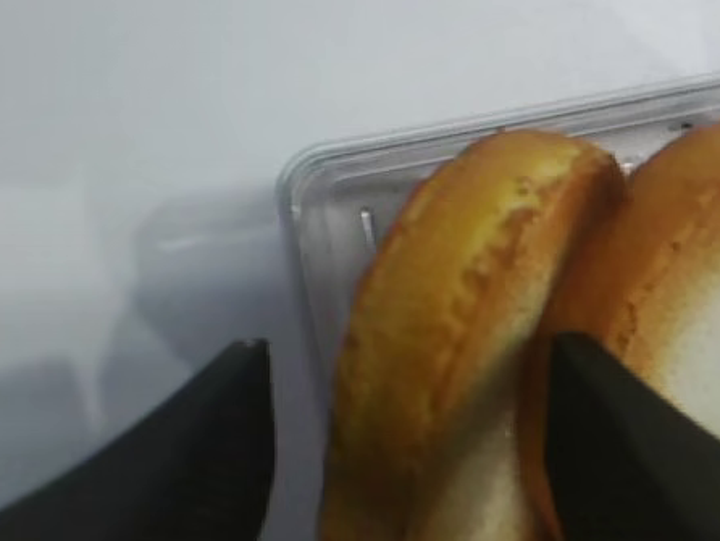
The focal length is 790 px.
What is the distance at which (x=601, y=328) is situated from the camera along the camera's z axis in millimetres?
128

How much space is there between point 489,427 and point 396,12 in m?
0.100

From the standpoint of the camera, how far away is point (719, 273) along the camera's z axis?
136 mm

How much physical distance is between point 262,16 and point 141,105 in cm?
3.4

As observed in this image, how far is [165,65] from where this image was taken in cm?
17.9

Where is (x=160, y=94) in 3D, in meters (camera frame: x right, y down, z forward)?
(-0.045, -0.040, 0.180)

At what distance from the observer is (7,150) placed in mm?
180

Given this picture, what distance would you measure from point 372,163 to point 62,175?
0.228ft

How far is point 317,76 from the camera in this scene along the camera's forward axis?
18.0 cm

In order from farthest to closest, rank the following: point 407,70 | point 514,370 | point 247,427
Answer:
point 407,70
point 514,370
point 247,427

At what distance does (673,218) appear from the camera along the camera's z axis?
0.131 metres

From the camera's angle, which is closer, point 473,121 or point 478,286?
point 478,286

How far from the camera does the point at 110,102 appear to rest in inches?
7.06

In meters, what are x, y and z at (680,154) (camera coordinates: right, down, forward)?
(0.059, -0.021, 0.142)

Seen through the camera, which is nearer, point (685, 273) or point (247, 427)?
point (247, 427)

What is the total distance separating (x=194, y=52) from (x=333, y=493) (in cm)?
10.5

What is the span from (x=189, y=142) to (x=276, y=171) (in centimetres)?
2.0

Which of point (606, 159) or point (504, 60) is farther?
point (504, 60)

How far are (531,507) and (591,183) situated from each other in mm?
59

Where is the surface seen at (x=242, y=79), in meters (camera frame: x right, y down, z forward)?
(-0.026, -0.043, 0.180)

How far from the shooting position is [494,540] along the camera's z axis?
0.134 meters

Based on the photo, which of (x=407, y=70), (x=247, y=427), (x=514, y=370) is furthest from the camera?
(x=407, y=70)

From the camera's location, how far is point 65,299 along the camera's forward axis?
0.609 ft
